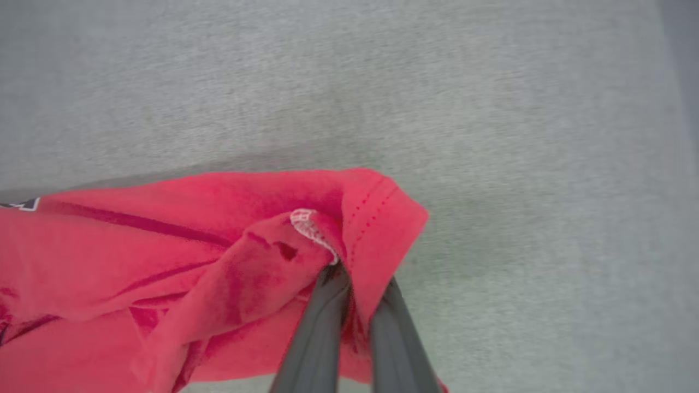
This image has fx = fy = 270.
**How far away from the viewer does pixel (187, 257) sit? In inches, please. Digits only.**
5.4

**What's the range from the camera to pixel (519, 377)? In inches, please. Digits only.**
5.9

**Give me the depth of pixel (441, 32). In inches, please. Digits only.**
6.4

